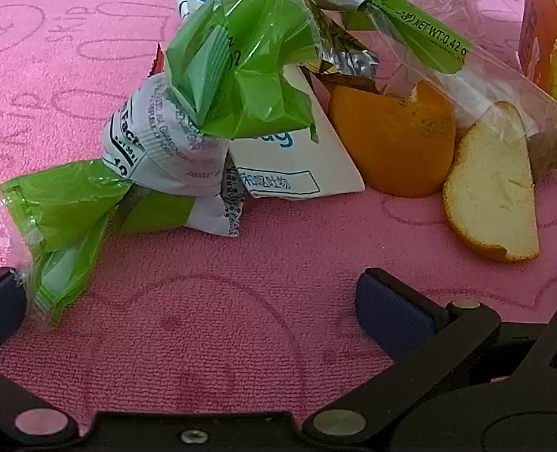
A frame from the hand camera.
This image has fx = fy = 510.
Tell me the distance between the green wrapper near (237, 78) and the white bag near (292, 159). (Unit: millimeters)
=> 70 millimetres or so.
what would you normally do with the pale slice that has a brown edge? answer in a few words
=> eat it as a snack
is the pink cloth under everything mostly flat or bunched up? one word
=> flat
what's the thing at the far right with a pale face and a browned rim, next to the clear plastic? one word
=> bread
